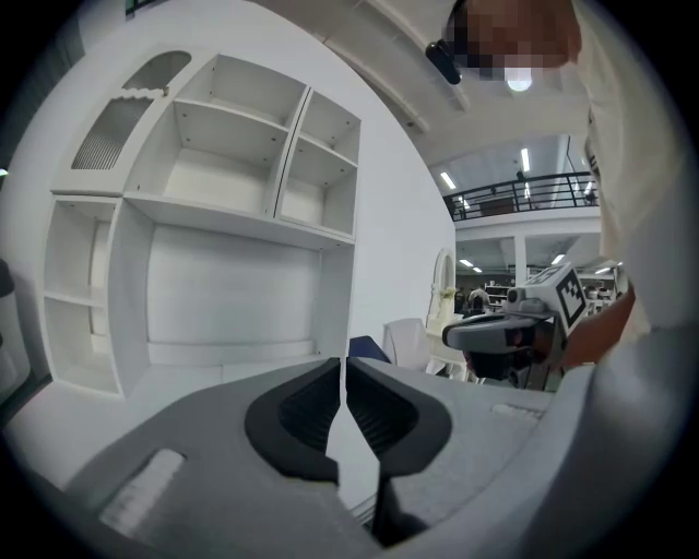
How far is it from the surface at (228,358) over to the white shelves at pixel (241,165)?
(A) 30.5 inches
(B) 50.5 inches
A

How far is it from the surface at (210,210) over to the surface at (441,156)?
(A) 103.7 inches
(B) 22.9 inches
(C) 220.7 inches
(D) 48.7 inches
C

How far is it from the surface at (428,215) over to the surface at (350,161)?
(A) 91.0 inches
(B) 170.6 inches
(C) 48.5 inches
C

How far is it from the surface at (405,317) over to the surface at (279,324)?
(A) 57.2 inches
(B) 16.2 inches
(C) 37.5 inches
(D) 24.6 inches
C

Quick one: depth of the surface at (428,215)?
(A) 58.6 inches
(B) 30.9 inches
A

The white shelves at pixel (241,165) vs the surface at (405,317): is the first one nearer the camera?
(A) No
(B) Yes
B

